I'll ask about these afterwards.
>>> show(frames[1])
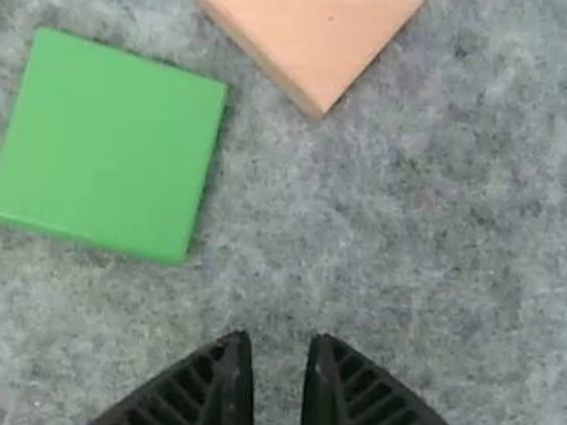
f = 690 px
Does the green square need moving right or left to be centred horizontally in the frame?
Right
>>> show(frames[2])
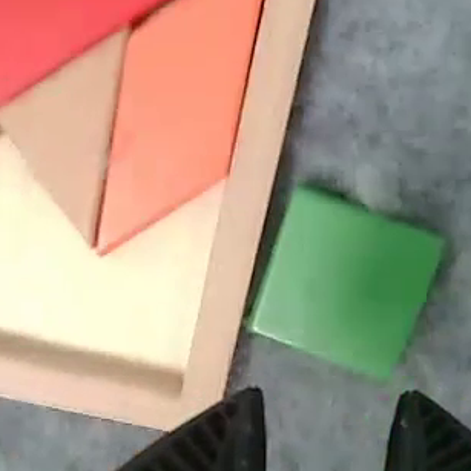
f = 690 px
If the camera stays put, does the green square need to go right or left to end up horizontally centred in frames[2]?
Left
